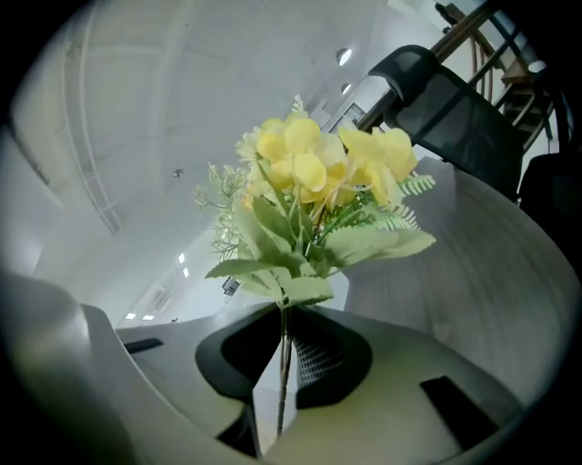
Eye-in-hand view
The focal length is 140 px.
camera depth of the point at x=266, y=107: 3.07 m
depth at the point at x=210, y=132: 2.39 m
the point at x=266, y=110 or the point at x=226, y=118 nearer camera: the point at x=226, y=118
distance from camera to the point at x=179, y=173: 2.12 m
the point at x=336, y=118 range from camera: 4.51 m
